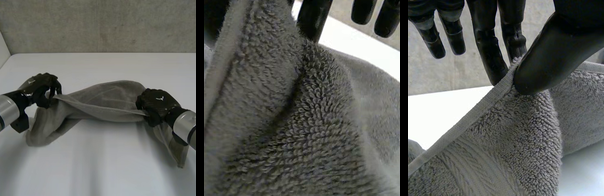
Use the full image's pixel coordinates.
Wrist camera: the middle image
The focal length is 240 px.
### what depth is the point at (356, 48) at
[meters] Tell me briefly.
Somewhere near 0.557 metres.

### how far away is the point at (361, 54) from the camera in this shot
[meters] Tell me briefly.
About 0.531 metres.

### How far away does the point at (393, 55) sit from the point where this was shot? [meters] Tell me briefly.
About 0.610 metres.

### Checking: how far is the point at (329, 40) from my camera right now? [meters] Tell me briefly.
Estimated at 0.544 metres.

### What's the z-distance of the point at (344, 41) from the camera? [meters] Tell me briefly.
Looks like 0.570 metres.

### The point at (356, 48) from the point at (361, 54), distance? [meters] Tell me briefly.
They're about 0.032 metres apart.

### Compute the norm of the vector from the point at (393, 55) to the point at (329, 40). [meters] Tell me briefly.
Best guess: 0.184 metres.

